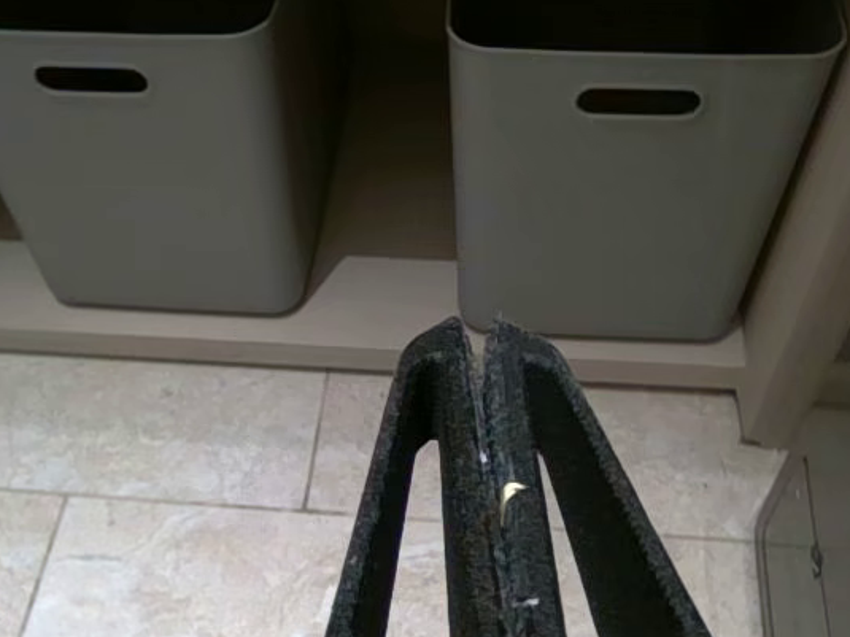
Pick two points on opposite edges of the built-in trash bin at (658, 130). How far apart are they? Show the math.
True size ≈ 23.3 cm
Edge pixels: (453, 125), (804, 135)
Apparent size = √((804 - 453)² + (135 - 125)²) = 351 px
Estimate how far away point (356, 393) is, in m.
0.905
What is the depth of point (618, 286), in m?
0.813
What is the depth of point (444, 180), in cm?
100.0
